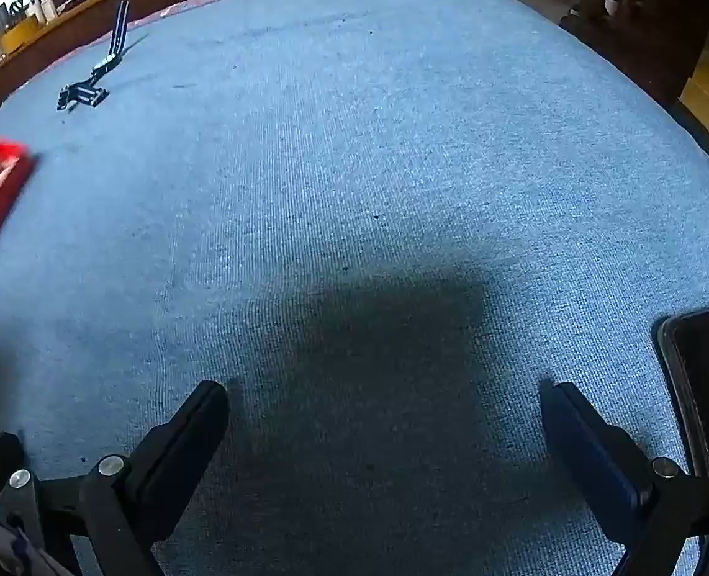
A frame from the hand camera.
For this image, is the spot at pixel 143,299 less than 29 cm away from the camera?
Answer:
Yes
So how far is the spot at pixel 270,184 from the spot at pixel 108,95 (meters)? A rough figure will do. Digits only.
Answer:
0.27
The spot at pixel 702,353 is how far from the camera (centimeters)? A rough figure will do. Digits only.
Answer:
10
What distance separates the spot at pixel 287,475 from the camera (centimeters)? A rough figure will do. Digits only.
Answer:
11
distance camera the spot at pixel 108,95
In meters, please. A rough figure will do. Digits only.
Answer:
0.28
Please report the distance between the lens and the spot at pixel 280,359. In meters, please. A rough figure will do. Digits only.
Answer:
0.13
